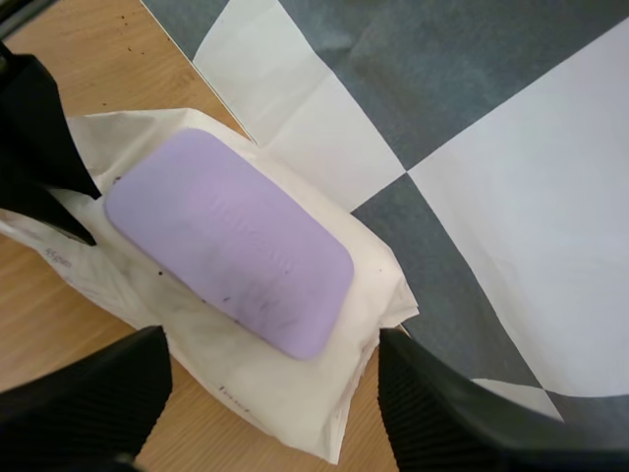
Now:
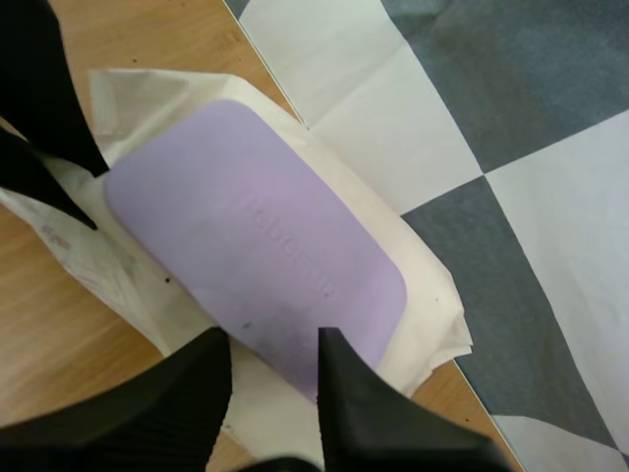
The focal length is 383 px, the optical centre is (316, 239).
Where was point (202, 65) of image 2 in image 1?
[164, 103]
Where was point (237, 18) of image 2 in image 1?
[190, 60]
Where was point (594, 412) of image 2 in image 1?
[520, 360]
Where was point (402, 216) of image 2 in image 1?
[349, 215]
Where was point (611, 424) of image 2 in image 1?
[534, 367]
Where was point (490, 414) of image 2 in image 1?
hidden
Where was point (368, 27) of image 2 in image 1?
[298, 60]
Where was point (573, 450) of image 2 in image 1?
[514, 399]
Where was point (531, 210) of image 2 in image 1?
[445, 197]
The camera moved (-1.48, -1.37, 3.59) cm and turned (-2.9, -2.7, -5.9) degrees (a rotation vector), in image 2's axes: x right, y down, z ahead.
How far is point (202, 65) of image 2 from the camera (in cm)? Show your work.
Same point in image 1: (164, 103)
Lens distortion: small
With the camera's turn undone = (164, 103) rotated by (2.9, 2.7, 5.9) degrees = (197, 69)
Disparity in x = 197 − 202 = -5 px, too small to triangulate
Depth by eye ≈ 22.0 cm
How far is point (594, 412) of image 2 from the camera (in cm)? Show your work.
Same point in image 1: (520, 360)
Lens distortion: small
With the camera's turn undone = (520, 360) rotated by (2.9, 2.7, 5.9) degrees = (527, 363)
Disparity in x = 527 − 594 = -67 px
Pixels from centre = 527 − 316 = 211 px
Depth = (focal length × move right − pixels from centre × move ahead) / disparity = (383 × (-1.48) − 211 × 3.59) / (-67) = (-566.84 − 757.49) / (-67) = -1324.33 / (-67) = 19.8 cm
